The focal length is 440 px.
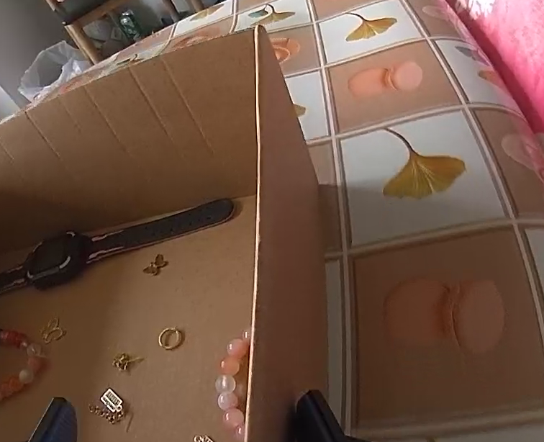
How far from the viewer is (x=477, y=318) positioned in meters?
0.191

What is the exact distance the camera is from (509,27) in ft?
1.103

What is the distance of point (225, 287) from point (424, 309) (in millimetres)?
110

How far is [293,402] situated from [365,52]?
1.052 feet

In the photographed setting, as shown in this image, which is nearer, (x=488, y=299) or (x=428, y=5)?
(x=488, y=299)

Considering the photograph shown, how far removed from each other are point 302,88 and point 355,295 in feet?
0.657

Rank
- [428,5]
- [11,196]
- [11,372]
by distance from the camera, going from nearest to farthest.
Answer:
[11,372] < [11,196] < [428,5]

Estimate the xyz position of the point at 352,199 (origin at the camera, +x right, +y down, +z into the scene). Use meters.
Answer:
(0.049, -0.014, 0.265)

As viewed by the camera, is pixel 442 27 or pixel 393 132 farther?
pixel 442 27

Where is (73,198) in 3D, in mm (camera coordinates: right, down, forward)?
(-138, -19, 290)

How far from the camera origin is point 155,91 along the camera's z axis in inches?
9.42

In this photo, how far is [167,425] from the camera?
199 millimetres

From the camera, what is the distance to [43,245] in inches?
11.83

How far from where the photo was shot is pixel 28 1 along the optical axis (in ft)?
5.166

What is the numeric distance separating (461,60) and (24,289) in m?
0.385

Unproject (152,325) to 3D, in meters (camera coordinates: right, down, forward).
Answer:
(-0.069, 0.059, 0.242)

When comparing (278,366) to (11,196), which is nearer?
(278,366)

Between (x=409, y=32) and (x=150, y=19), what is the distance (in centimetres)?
164.2

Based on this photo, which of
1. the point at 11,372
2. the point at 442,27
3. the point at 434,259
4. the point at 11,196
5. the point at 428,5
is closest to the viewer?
the point at 434,259

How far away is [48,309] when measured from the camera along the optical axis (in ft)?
0.897

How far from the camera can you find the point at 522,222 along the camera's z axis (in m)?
0.213

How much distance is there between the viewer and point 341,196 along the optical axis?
0.269m

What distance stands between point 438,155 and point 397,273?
8.8cm
